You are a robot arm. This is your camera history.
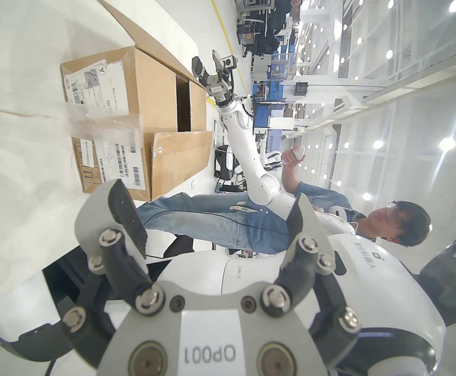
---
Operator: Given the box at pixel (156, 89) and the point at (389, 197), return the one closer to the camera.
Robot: The box at pixel (156, 89)
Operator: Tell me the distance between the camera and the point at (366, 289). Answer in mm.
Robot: Approximately 285 mm
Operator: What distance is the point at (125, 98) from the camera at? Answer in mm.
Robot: Approximately 251 mm
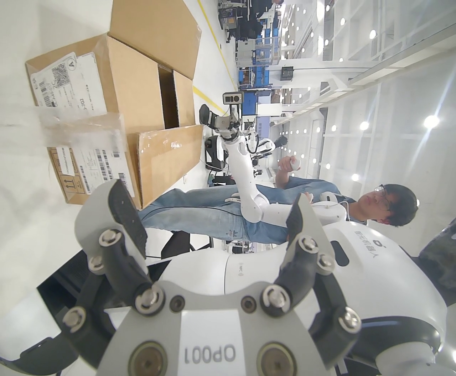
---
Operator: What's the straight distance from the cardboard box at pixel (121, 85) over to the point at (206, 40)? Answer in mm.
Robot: Approximately 3619 mm
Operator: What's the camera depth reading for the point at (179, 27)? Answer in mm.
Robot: Approximately 317 mm
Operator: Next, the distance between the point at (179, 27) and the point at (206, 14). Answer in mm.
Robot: Approximately 3688 mm
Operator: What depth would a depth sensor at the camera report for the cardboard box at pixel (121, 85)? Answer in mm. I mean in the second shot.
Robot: Approximately 217 mm
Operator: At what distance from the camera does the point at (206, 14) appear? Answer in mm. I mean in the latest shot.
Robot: Approximately 2827 mm
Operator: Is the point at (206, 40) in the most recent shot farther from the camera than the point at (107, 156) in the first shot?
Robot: Yes
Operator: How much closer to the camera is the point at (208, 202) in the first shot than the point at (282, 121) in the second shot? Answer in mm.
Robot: 5358 mm
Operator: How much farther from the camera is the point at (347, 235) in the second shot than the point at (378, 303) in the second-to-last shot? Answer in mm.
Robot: 101 mm
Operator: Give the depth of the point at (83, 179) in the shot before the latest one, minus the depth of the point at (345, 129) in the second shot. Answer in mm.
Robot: -4502 mm
